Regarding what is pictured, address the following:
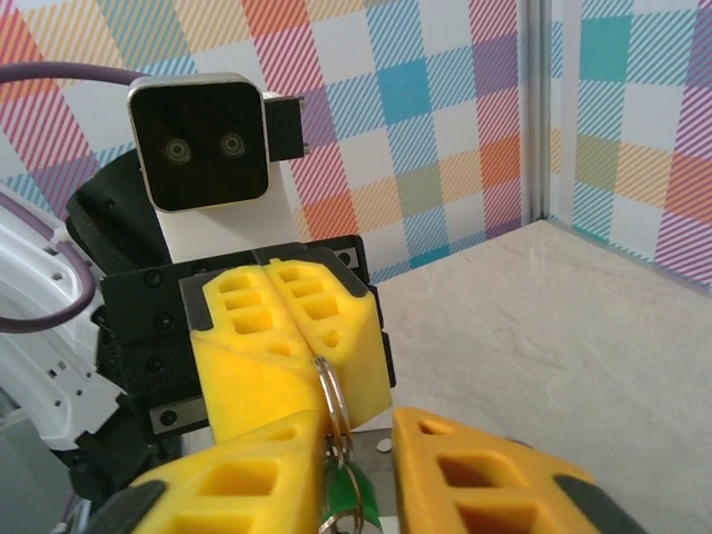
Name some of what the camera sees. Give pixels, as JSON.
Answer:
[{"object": "keyring", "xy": [334, 398]}, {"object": "green tag", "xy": [347, 495]}]

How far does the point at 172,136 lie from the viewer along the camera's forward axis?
0.469ft

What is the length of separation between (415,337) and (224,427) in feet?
1.820

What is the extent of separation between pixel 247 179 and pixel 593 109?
2.383 feet

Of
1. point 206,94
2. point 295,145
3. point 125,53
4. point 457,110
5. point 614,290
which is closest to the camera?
point 206,94

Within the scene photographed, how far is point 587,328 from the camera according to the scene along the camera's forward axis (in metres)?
0.581

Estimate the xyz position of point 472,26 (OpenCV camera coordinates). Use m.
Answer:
(0.198, -0.396, 0.708)

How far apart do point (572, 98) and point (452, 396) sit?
54.8cm

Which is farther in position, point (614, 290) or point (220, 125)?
point (614, 290)

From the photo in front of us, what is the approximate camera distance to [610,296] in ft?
2.051

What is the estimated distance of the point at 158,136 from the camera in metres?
0.141

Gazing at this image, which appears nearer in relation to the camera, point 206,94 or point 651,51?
point 206,94

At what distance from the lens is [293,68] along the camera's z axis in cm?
64.3

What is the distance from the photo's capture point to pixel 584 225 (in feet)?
2.650

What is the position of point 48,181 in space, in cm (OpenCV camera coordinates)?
(-42.0, -12.0, 60.1)

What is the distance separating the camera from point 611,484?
40.7 centimetres

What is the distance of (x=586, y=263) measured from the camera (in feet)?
2.311

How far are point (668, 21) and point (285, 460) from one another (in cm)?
72.3
